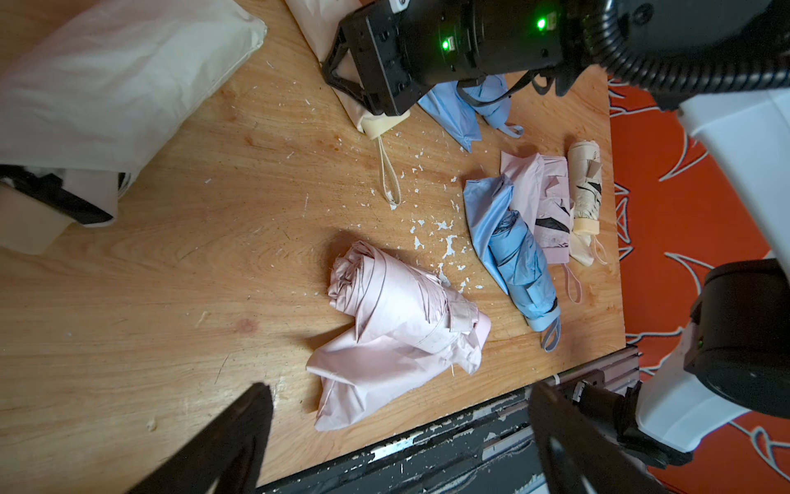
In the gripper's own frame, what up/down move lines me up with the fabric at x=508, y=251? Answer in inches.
3.3 in down
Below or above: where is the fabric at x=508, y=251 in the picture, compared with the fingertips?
above
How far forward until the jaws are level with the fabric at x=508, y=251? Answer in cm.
24.4 cm
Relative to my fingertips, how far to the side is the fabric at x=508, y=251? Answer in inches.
5.4 in right
